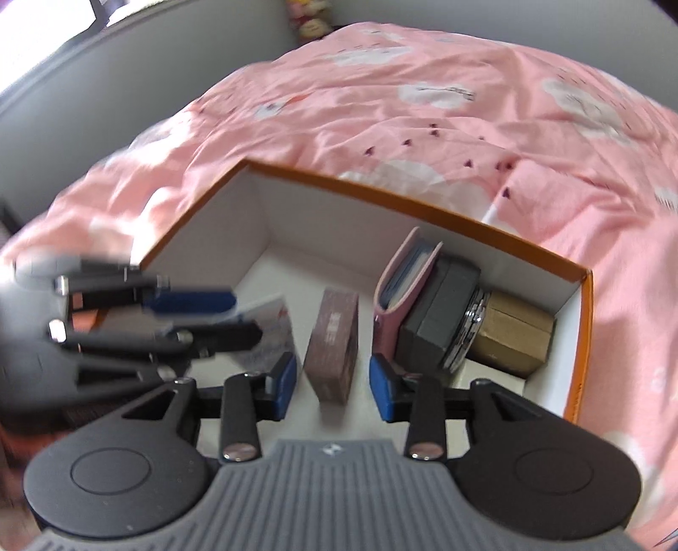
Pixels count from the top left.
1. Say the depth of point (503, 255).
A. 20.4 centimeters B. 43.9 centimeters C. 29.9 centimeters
A. 20.4 centimeters
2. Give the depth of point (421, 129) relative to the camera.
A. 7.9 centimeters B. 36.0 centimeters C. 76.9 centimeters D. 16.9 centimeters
B. 36.0 centimeters
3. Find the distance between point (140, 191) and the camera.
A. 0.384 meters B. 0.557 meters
A. 0.384 meters
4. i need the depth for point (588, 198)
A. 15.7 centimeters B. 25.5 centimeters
B. 25.5 centimeters
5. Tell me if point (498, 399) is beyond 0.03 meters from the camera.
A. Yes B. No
A. Yes
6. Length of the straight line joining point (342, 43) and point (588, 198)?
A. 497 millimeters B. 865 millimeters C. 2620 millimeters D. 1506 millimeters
B. 865 millimeters
